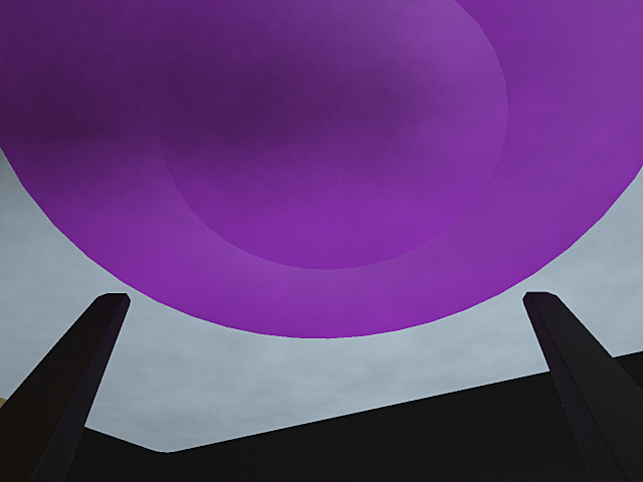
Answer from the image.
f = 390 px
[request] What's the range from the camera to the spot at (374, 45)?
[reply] 0.123 metres.
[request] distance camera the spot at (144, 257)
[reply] 0.177 metres.
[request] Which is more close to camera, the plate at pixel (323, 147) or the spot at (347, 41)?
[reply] The spot at (347, 41).
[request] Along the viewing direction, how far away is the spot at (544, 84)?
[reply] 0.130 metres.
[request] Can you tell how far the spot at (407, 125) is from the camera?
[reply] 0.143 metres.
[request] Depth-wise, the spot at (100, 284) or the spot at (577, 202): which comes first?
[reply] The spot at (577, 202).
